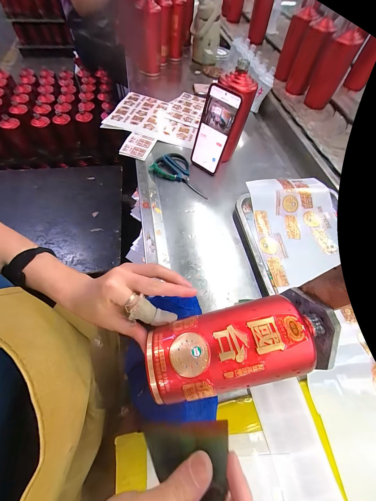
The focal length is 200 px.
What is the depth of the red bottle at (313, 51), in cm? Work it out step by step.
Opposite edges: (327, 17), (289, 94)
Real span across the line of sight ≈ 29.8 cm
Span in the image = √((327 - 289)² + (94 - 17)²) = 86 px
Distance from the camera = focal length × real span / span in the image = 200 × 29.8 / 86 = 69.3 cm
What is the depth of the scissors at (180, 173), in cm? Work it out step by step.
Opposite edges: (149, 170), (207, 198)
Real span across the line of sight ≈ 16.0 cm
Span in the image = √((207 - 149)² + (198 - 170)²) = 64 px
Distance from the camera = focal length × real span / span in the image = 200 × 16.0 / 64 = 50.0 cm
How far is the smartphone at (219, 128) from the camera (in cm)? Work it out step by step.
Opposite edges: (227, 89), (199, 167)
Real span across the line of sight ≈ 19.2 cm
Span in the image = √((227 - 199)² + (167 - 89)²) = 83 px
Distance from the camera = focal length × real span / span in the image = 200 × 19.2 / 83 = 46.3 cm
